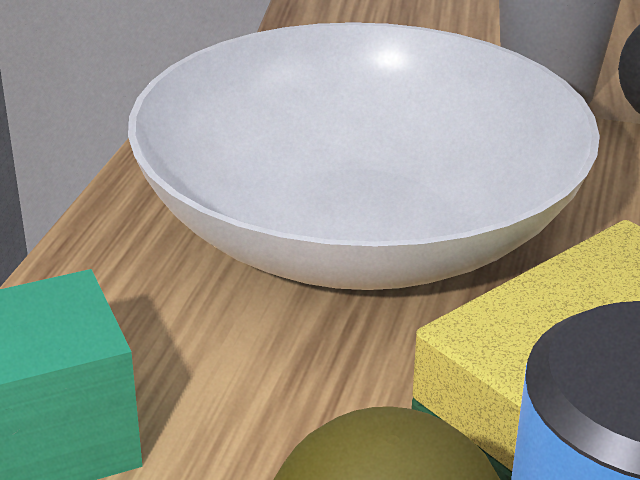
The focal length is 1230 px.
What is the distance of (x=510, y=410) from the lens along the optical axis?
382 mm

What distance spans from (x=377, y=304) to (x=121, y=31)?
1821mm

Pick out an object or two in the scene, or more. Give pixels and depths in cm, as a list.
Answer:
- bowl (362, 151): 56.9 cm

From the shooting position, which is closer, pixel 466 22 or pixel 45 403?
pixel 45 403

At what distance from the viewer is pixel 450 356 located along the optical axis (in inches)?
15.64

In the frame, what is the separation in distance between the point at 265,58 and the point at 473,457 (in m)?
0.293

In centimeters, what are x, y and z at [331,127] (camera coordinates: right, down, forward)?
(0.5, -5.3, 57.4)

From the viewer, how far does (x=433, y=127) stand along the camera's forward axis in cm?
56.8

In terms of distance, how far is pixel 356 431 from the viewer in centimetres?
32.1

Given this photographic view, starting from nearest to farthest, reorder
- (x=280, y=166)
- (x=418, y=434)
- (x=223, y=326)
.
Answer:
(x=418, y=434), (x=223, y=326), (x=280, y=166)

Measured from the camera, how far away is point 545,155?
523mm

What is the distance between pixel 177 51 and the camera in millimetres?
2146

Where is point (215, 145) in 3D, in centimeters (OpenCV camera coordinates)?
(-4.6, -4.2, 54.5)

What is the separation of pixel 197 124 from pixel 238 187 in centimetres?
3.4

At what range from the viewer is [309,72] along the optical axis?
578 mm

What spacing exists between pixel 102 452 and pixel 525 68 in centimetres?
26.5

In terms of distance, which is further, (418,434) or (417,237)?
(417,237)

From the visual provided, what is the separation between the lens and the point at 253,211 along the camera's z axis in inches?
20.73
